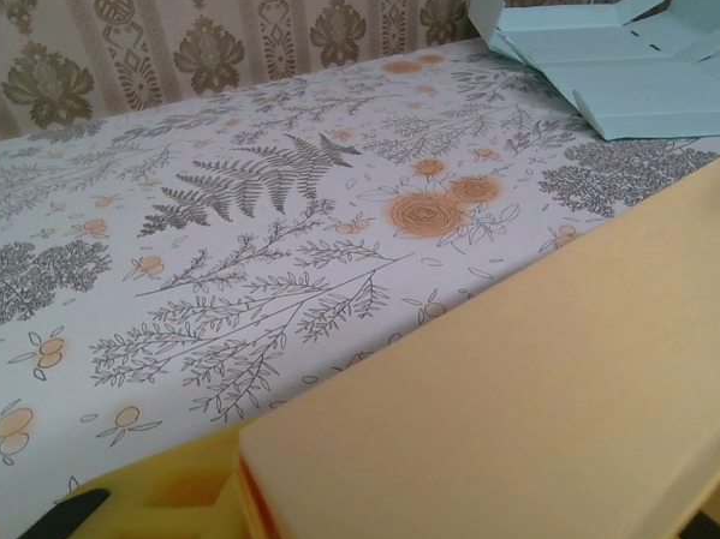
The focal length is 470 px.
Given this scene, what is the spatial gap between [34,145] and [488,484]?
422 mm

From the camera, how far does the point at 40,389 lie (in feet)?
0.609

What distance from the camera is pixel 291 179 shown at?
307 millimetres

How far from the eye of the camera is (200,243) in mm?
257

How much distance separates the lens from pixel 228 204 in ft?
0.938

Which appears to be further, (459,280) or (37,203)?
(37,203)

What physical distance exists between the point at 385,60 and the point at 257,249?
333mm

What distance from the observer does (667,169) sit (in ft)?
0.989

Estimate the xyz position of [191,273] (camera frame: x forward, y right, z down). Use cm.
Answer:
(23.8, -8.6, 0.2)

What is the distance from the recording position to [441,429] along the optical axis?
0.231ft

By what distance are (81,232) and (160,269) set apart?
69 mm

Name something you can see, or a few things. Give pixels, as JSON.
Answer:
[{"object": "broad orange panel", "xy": [535, 396]}]

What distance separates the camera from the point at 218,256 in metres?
0.248

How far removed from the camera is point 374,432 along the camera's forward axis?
2.80 inches

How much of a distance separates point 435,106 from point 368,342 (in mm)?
265

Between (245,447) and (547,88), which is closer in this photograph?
(245,447)

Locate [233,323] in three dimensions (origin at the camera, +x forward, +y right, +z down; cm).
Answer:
(21.1, -5.7, 2.4)

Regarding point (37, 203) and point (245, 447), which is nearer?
point (245, 447)
